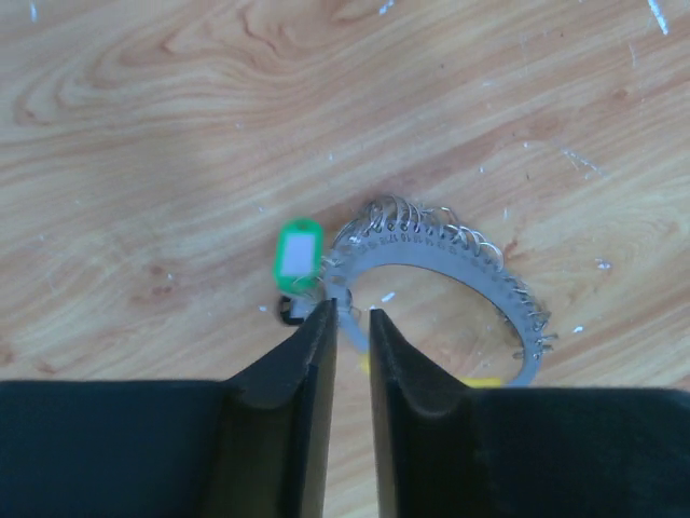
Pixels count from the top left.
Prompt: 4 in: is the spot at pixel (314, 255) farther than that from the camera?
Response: yes

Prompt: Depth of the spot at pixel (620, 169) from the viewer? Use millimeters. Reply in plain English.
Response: The depth of the spot at pixel (620, 169) is 249 mm.

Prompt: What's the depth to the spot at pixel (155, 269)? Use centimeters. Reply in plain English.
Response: Along the camera's viewing axis, the spot at pixel (155, 269) is 22.0 cm out.

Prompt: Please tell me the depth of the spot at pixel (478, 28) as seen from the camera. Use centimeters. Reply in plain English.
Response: From the lens, the spot at pixel (478, 28) is about 22.2 cm away.

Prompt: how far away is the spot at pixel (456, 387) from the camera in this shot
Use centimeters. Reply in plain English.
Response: The range from the camera to the spot at pixel (456, 387) is 8.0 cm.

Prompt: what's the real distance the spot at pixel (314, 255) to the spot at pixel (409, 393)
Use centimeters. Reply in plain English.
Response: The vector from the spot at pixel (314, 255) to the spot at pixel (409, 393) has a length of 14.4 cm.

